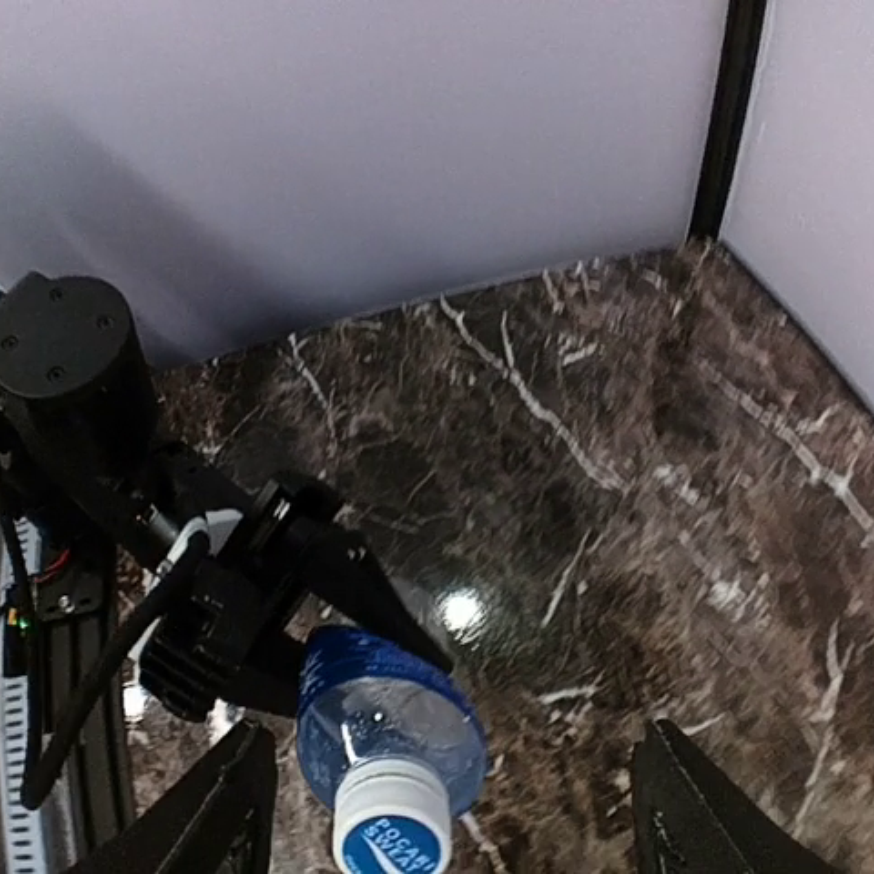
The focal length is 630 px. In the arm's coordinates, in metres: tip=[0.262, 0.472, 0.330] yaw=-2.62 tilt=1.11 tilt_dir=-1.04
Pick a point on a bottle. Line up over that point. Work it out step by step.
Bottle: pixel (392, 745)
Where the gripper would land: (477, 830)
Gap right in the picture: about -0.022 m
Gap up in the picture: about 0.016 m
Picture right, in the arm's axes = (cos(yaw), sin(yaw)) = (cos(-2.62), sin(-2.62)) = (-0.867, -0.498)
Picture up, in the arm's axes = (-sin(yaw), cos(yaw)) = (0.498, -0.867)
Move = gap right * picture right + gap up * picture up = -0.022 * (-0.867, -0.498) + 0.016 * (0.498, -0.867) = (0.027, -0.003) m
New position = tip + move = (0.262, 0.472) + (0.027, -0.003) = (0.289, 0.469) m
Length of the move = sqrt(0.027^2 + (-0.003)^2) = 0.027 m
Lined up before the move (within 0.02 m)? 0.027 >= 0.02, so no
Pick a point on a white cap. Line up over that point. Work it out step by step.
White cap: pixel (392, 814)
Where the gripper would land: (477, 830)
Gap right in the picture: about -0.018 m
Gap up in the picture: about -0.007 m, ignoring height (the point only appears above the landing spot because of the viewpoint)
Picture right, in the arm's axes = (cos(yaw), sin(yaw)) = (cos(-2.62), sin(-2.62)) = (-0.867, -0.498)
Picture up, in the arm's axes = (-sin(yaw), cos(yaw)) = (0.498, -0.867)
Move = gap right * picture right + gap up * picture up = -0.018 * (-0.867, -0.498) + (-0.007) * (0.498, -0.867) = (0.012, 0.015) m
New position = tip + move = (0.262, 0.472) + (0.012, 0.015) = (0.274, 0.487) m
Length of the move = sqrt(0.012^2 + 0.015^2) = 0.019 m
Lined up before the move (within 0.02 m)? 0.019 < 0.02, so yes
